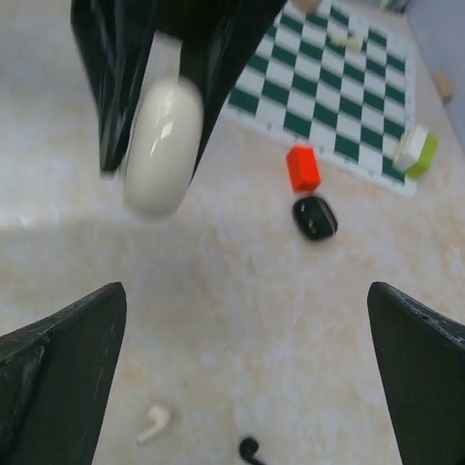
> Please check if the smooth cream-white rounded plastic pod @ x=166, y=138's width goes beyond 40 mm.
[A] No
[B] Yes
[A] No
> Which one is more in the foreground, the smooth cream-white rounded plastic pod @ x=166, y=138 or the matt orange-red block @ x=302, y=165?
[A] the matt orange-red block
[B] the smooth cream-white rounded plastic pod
[B] the smooth cream-white rounded plastic pod
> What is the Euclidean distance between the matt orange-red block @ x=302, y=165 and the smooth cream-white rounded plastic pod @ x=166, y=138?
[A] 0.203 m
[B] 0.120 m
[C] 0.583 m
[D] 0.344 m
[D] 0.344 m
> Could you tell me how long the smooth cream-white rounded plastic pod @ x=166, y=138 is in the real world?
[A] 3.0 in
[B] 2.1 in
[B] 2.1 in
